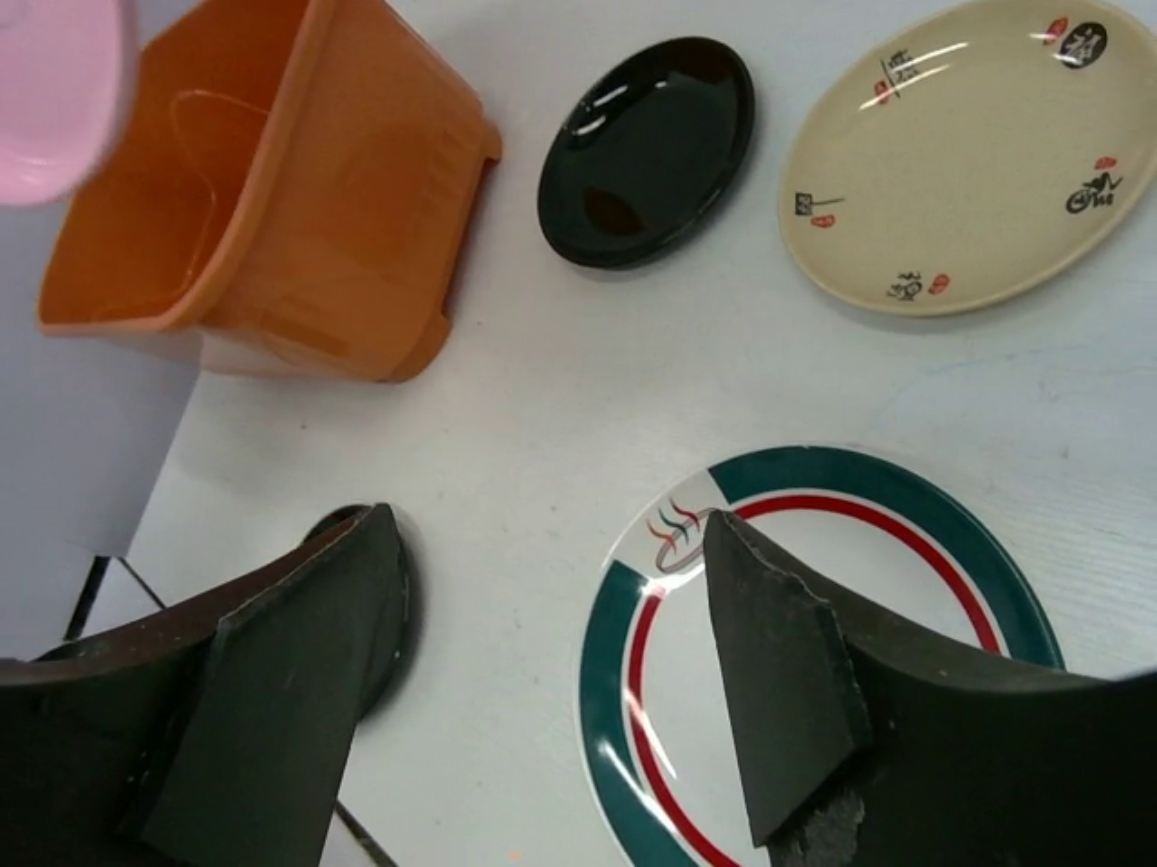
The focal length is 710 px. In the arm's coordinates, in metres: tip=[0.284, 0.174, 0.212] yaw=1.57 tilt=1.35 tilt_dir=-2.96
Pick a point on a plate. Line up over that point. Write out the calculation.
Plate: pixel (865, 522)
Where the gripper would land: (850, 632)
Error right in the picture ≈ 0.015 m
Error up in the picture ≈ 0.041 m
Picture right, in the arm's axes = (cos(yaw), sin(yaw)) = (cos(1.57), sin(1.57)) = (0.001, 1.000)
Picture up, in the arm's axes = (-sin(yaw), cos(yaw)) = (-1.000, 0.001)
Move = error right · picture right + error up · picture up = 0.015 · (0.001, 1.000) + 0.041 · (-1.000, 0.001) = (-0.041, 0.015) m
New position = tip + move = (0.284, 0.174) + (-0.041, 0.015) = (0.243, 0.189) m
Length of the move = √((-0.041)² + 0.015²) = 0.044 m
Lined up to begin with (within 0.02 m)? 0.044 ≥ 0.02, so no
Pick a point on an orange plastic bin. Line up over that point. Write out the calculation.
Orange plastic bin: pixel (279, 206)
Where the gripper would land: (850, 632)
Error right in the picture ≈ -0.220 m
Error up in the picture ≈ 0.222 m
Picture right, in the arm's axes = (cos(yaw), sin(yaw)) = (cos(1.57), sin(1.57)) = (0.001, 1.000)
Picture up, in the arm's axes = (-sin(yaw), cos(yaw)) = (-1.000, 0.001)
Move = error right · picture right + error up · picture up = -0.220 · (0.001, 1.000) + 0.222 · (-1.000, 0.001) = (-0.222, -0.220) m
New position = tip + move = (0.284, 0.174) + (-0.222, -0.220) = (0.062, -0.046) m
Length of the move = √((-0.222)² + (-0.220)²) = 0.313 m
Lined up to begin with (within 0.02 m)? 0.313 ≥ 0.02, so no
